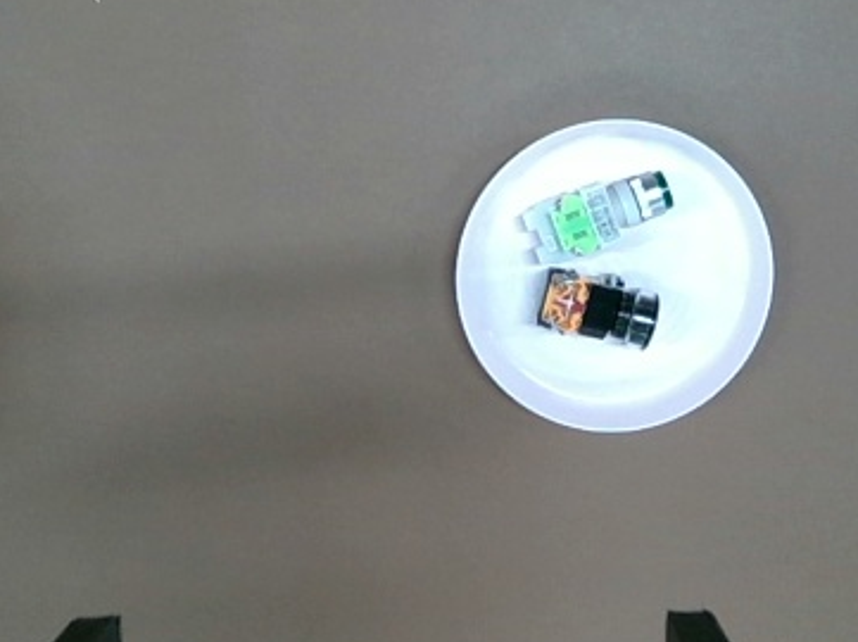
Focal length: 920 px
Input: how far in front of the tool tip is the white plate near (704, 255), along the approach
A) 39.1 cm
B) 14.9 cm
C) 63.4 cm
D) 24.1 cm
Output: A) 39.1 cm
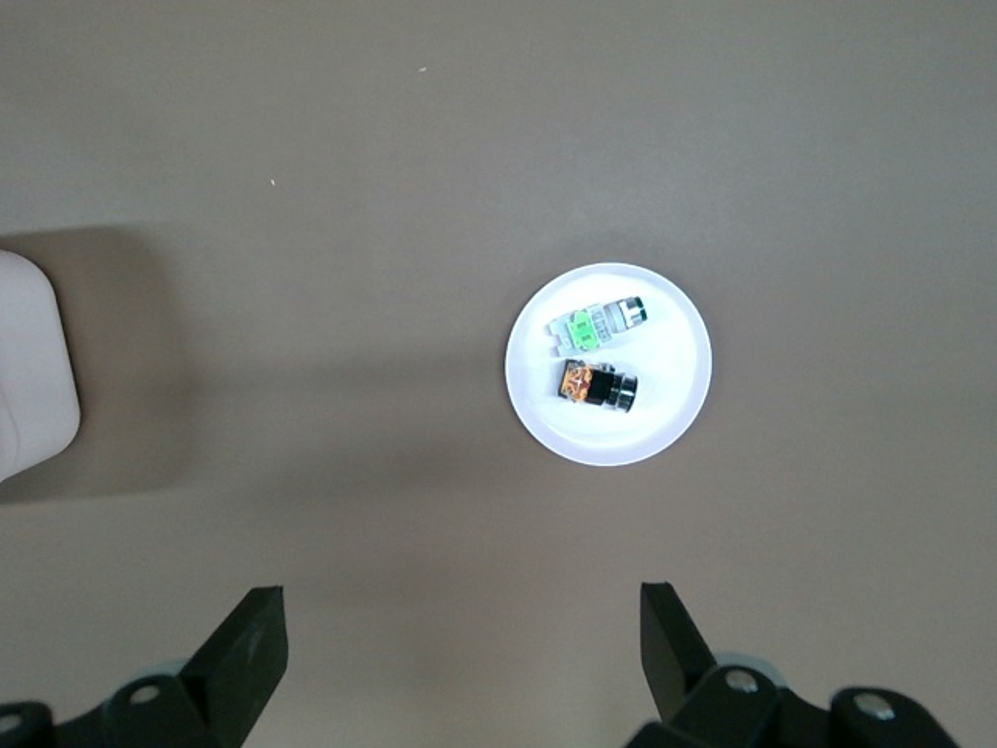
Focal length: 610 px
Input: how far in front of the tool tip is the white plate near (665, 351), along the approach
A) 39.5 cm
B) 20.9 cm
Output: A) 39.5 cm
